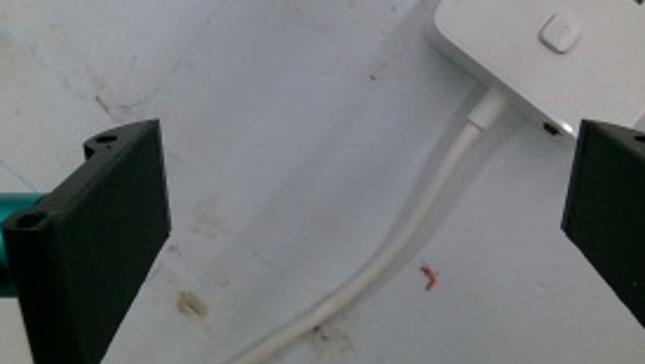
how far away is point x=273, y=3 from the camera in this shot
[centimetres] No need to be exact. 23 cm
If you measured from the camera, would point x=528, y=285 or point x=97, y=224 be closer? point x=97, y=224
Of the two, point x=550, y=59 and point x=170, y=339, which one is farther back? point x=170, y=339
How distant is point x=528, y=285 from point x=97, y=224? [centimetres] No need to be exact. 20 cm
What depth would a depth sensor at the camera report for point x=132, y=111? [centimetres] No need to be exact. 24 cm
How far off is point x=451, y=153 from whoever took this picture? [centimetres] No need to be exact. 21 cm
